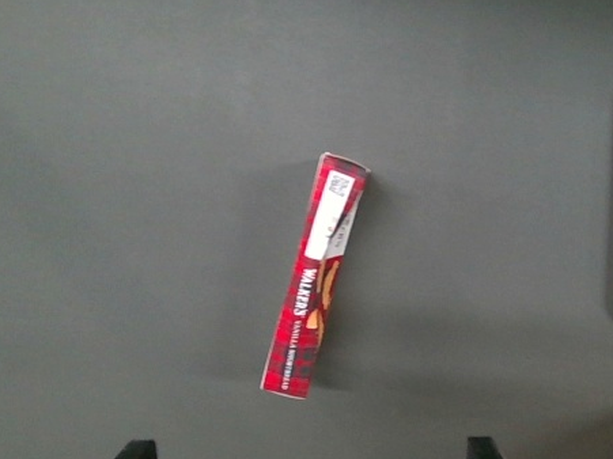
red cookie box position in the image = (314, 280)
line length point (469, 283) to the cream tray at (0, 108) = No cream tray in view.
